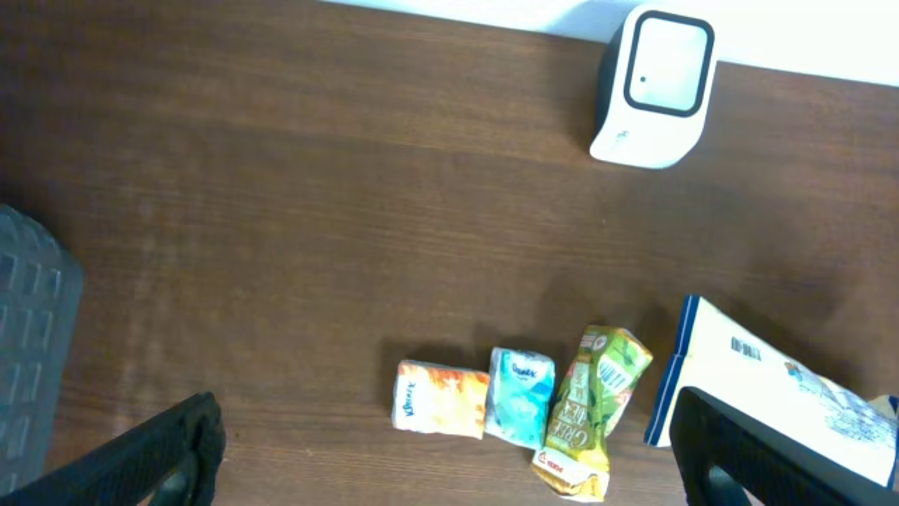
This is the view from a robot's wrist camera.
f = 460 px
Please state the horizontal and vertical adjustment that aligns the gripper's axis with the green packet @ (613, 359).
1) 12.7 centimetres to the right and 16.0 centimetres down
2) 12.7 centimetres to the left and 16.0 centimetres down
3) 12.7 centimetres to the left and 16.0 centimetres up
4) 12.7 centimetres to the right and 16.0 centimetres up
1) 12.7 centimetres to the right and 16.0 centimetres down
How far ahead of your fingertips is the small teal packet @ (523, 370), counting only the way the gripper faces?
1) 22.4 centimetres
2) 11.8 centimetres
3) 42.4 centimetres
1) 22.4 centimetres
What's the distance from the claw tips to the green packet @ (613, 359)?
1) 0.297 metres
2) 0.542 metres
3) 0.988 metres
1) 0.297 metres
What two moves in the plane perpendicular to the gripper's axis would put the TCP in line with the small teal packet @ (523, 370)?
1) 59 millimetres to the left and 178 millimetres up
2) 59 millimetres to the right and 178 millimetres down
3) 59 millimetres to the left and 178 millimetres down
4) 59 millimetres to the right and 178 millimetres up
2) 59 millimetres to the right and 178 millimetres down
